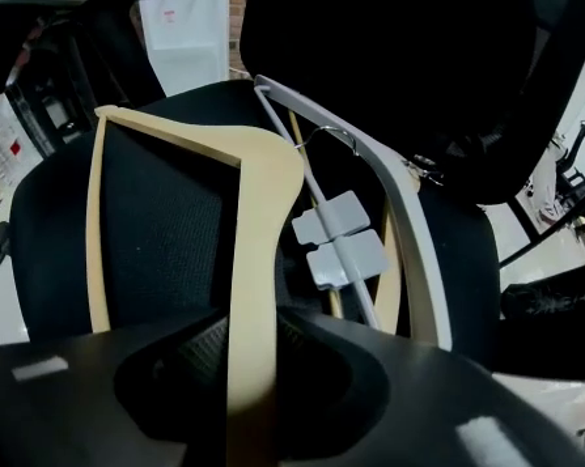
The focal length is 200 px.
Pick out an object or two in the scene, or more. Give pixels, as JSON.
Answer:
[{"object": "wooden hanger", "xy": [266, 211]}]

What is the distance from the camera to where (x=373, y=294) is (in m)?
0.139

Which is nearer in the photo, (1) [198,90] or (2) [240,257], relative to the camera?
(2) [240,257]

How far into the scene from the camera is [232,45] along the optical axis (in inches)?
27.75

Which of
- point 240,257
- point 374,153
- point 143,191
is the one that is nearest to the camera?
point 240,257

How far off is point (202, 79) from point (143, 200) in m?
0.704

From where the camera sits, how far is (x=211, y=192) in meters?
0.139

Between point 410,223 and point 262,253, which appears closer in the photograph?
point 262,253

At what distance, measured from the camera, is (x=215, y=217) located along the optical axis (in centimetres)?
13.5

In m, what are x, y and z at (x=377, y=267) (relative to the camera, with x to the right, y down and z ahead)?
(0.054, 0.022, 0.125)

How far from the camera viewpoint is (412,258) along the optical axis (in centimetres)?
14.5

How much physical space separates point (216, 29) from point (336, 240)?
2.528 feet

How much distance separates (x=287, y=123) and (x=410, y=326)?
25.3 centimetres

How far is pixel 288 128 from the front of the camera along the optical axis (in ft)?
0.749

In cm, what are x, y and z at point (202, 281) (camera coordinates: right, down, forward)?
(-5.9, 3.3, 12.1)

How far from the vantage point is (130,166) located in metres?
0.132

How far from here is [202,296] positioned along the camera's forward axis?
123 millimetres
